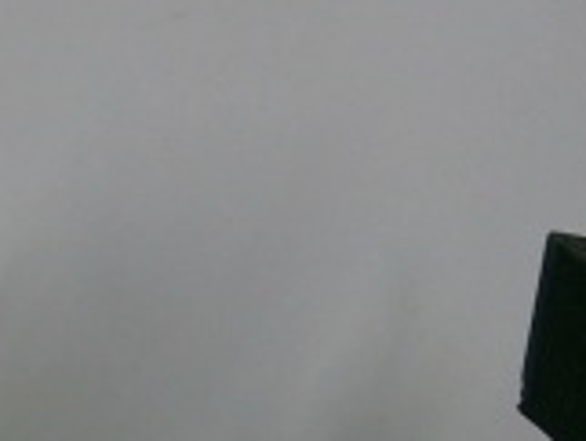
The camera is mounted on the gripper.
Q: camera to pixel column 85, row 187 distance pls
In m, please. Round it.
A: 0.19 m
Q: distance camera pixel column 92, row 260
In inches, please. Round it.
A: 7 in
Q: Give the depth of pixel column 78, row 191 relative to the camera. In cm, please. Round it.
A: 19 cm
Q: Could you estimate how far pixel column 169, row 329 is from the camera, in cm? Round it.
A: 17 cm
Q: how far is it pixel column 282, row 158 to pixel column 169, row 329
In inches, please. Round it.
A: 2 in
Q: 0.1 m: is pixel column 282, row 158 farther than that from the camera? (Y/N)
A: Y
